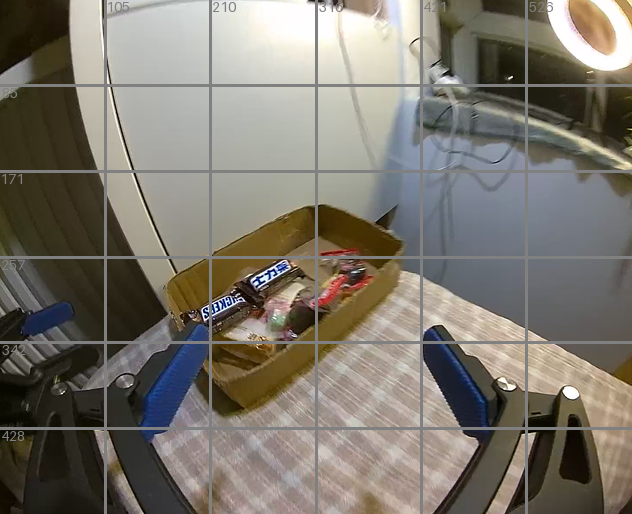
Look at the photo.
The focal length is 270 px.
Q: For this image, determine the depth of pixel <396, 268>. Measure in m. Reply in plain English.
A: The z-distance from the camera to pixel <396, 268> is 0.306 meters.
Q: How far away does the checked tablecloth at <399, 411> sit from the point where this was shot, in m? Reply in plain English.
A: Judging by eye, the checked tablecloth at <399, 411> is 0.212 meters from the camera.
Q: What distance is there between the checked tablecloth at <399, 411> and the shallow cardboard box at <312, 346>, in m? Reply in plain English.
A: Straight-line distance, the checked tablecloth at <399, 411> to the shallow cardboard box at <312, 346>: 0.106 meters.
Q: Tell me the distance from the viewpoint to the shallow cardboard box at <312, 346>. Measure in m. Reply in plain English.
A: The shallow cardboard box at <312, 346> is at a depth of 0.244 meters.
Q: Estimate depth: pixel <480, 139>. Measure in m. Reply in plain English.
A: The distance from the camera to pixel <480, 139> comes out to 0.498 meters.
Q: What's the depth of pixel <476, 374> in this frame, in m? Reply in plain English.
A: Seen from the camera, pixel <476, 374> lies at a depth of 0.070 meters.
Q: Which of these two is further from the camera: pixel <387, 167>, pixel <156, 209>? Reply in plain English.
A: Between pixel <387, 167> and pixel <156, 209>, the more distant from the lens is pixel <387, 167>.
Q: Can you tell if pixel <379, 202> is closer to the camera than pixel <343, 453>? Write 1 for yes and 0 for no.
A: 0
